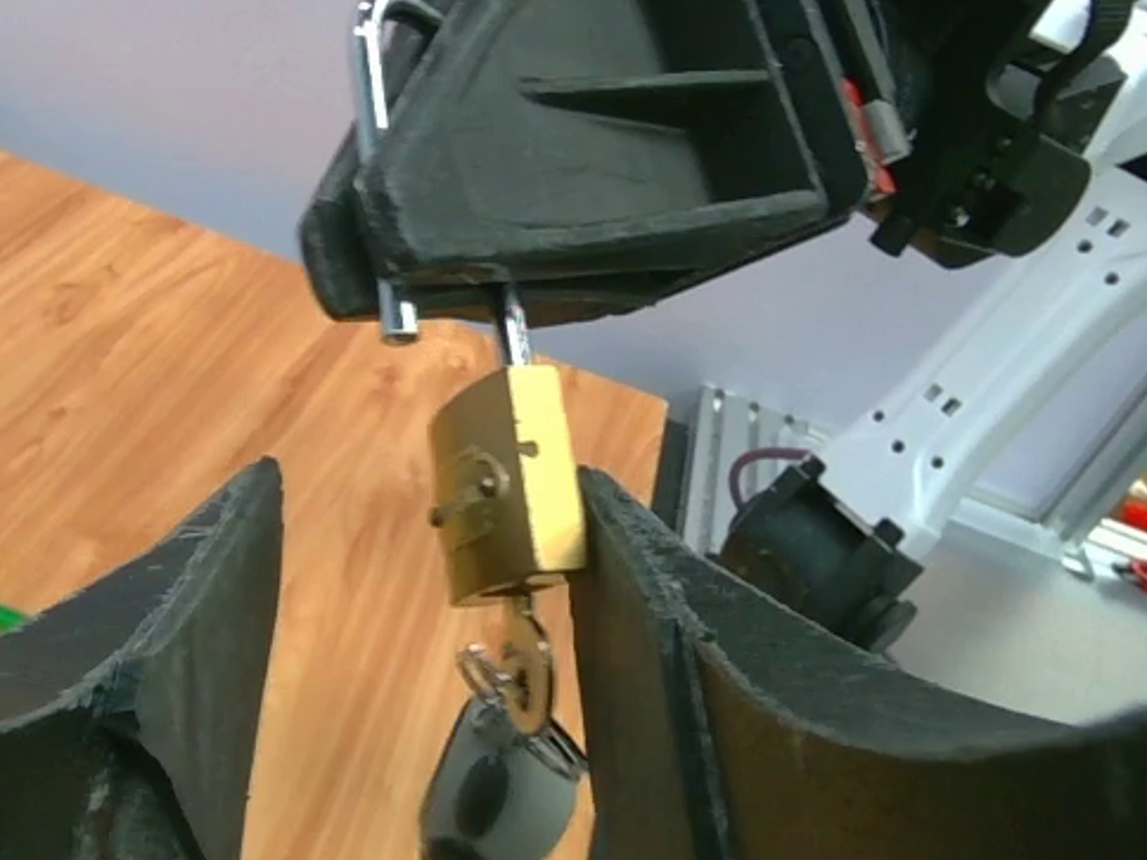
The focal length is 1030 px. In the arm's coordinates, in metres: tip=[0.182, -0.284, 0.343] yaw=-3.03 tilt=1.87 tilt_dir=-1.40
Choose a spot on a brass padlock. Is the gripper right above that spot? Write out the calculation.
Brass padlock: pixel (503, 463)
Where the gripper would land: (425, 486)
Offset right in the image ≈ 0.005 m
Offset up in the image ≈ -0.020 m (as if seen from straight overhead; perspective puts the point's pixel above the landing spot)
Image right, in the arm's axes = (cos(yaw), sin(yaw)) = (cos(-3.03), sin(-3.03)) = (-0.994, -0.111)
Image up, in the arm's axes = (-sin(yaw), cos(yaw)) = (0.111, -0.994)
Move = offset right × image right + offset up × image up = 0.005 × (-0.994, -0.111) + (-0.020) × (0.111, -0.994) = (-0.007, 0.019) m
Goal = tip + move = (0.182, -0.284) + (-0.007, 0.019) = (0.175, -0.265) m
Distance to move = √((-0.007)² + 0.019²) = 0.02025 m
Lined up (within 0.02 m)? 0.02025 ≥ 0.02, so no
